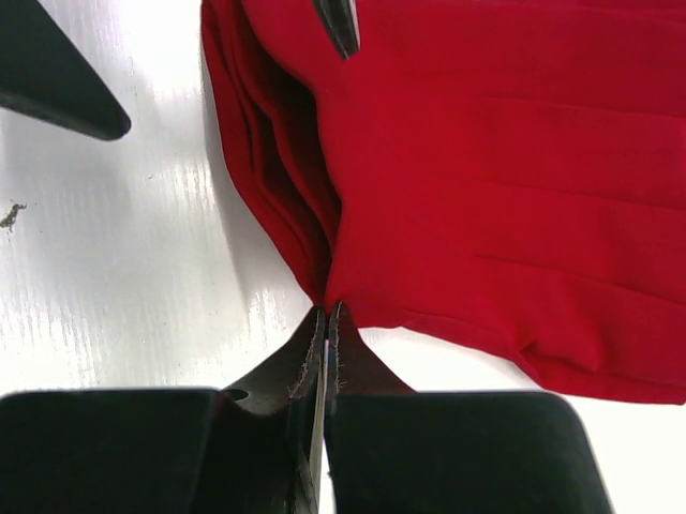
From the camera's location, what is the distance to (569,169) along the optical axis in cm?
27.8

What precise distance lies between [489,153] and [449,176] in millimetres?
32

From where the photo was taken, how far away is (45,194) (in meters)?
0.178

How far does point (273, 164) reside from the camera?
0.200 m

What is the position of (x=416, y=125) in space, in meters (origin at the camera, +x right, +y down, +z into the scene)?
(0.041, -0.078, 0.245)

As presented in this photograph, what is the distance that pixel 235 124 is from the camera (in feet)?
0.659

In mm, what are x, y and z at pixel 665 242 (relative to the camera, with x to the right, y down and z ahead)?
(220, -12, 288)

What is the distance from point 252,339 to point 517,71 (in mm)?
226

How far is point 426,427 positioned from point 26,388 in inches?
8.16

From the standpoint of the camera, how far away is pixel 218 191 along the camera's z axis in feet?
0.676

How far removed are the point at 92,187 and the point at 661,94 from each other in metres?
0.362

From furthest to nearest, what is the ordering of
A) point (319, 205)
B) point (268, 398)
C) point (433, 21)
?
point (433, 21) > point (319, 205) > point (268, 398)

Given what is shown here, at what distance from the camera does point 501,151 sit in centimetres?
26.3

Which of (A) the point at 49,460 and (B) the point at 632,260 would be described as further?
(B) the point at 632,260

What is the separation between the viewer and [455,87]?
253 mm

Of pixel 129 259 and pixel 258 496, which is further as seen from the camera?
pixel 129 259

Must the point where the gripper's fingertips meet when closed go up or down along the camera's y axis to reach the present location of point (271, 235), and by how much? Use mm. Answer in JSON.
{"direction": "up", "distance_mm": 31}

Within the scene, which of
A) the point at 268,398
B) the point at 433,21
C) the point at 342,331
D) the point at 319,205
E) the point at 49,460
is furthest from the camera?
the point at 433,21

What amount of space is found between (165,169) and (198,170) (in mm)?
15

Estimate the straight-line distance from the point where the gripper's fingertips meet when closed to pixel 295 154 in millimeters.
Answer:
83

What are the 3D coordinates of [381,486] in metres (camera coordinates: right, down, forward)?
(0.003, 0.016, 0.029)

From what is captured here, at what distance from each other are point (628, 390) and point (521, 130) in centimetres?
19.9

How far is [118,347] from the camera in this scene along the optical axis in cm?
19.1

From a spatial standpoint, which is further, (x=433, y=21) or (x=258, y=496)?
(x=433, y=21)

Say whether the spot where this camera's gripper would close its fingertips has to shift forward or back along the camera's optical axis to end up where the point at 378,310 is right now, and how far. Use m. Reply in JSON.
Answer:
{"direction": "forward", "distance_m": 0.039}

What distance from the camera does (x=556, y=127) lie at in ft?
0.899

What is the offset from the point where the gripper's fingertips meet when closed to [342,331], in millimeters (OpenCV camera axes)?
(4, 0, -35)
